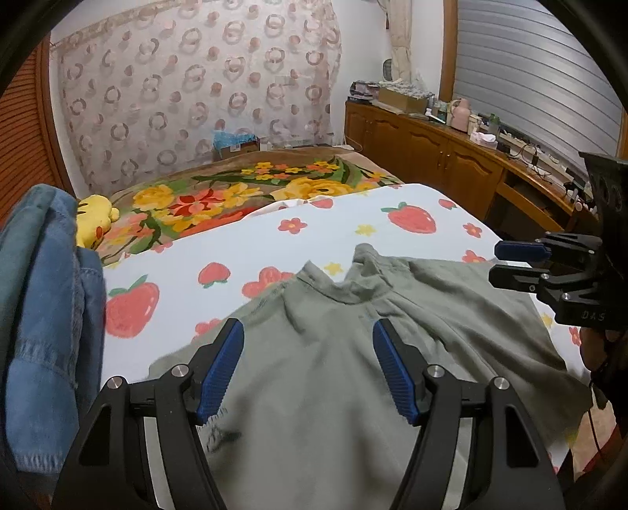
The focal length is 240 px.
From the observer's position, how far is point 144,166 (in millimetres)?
1459

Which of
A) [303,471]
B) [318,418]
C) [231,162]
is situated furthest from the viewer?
[231,162]

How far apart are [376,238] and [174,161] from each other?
6.084 ft

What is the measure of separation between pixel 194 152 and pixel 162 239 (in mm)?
1242

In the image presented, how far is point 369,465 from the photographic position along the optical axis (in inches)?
4.37

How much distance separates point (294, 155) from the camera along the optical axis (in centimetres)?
121.9

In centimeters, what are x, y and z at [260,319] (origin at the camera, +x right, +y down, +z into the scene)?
(-4.0, 4.6, 19.7)

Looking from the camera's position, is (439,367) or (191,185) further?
(191,185)

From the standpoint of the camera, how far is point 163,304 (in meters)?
0.206

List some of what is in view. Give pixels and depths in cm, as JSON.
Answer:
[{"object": "strawberry sheet", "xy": [235, 251], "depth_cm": 26.3}]

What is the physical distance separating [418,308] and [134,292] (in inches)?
11.37

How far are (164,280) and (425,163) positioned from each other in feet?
5.128

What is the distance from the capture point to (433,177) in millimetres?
1313

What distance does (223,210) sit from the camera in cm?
84.0

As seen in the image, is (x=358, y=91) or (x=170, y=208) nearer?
(x=170, y=208)

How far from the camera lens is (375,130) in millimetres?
1620

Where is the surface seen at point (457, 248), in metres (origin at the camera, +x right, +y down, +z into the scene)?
(0.195, -0.020, 0.277)

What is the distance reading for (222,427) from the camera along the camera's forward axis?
12.7 cm
